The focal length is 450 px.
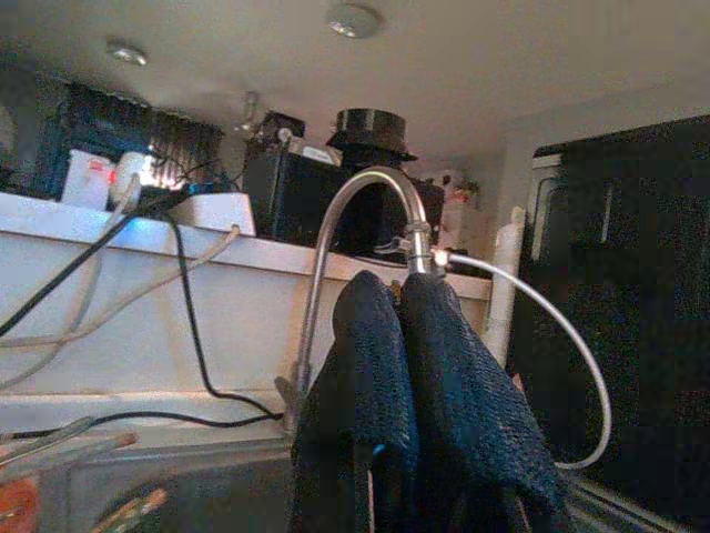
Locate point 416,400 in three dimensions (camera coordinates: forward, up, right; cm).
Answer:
(6.6, -1.9, 0.9)

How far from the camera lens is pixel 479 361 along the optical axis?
6.8 centimetres

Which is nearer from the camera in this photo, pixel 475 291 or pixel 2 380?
pixel 2 380

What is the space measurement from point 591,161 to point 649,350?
0.250 m

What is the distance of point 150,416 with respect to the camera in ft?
1.634

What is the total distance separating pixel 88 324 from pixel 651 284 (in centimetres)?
61.5

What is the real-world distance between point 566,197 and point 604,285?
0.135 meters

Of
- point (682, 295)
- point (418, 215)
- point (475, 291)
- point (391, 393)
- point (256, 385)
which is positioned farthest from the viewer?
point (475, 291)

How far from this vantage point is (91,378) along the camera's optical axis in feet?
1.541

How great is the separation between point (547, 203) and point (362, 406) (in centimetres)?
64.5

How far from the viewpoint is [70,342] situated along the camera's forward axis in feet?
1.487

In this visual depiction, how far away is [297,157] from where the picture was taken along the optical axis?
0.691 meters

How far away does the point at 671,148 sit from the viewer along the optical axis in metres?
0.517

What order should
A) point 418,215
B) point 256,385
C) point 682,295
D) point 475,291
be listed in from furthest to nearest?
point 475,291
point 256,385
point 682,295
point 418,215

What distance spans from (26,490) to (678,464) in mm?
606

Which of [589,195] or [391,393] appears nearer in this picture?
[391,393]

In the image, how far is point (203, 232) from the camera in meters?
0.506

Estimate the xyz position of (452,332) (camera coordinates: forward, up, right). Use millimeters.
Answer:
(72, -10, 15)

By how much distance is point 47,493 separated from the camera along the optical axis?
36.5 cm

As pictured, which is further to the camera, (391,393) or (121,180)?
(121,180)

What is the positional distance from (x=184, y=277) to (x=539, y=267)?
47.1 cm

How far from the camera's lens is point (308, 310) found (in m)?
0.556

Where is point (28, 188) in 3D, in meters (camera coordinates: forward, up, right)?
(0.473, 0.085, -0.350)
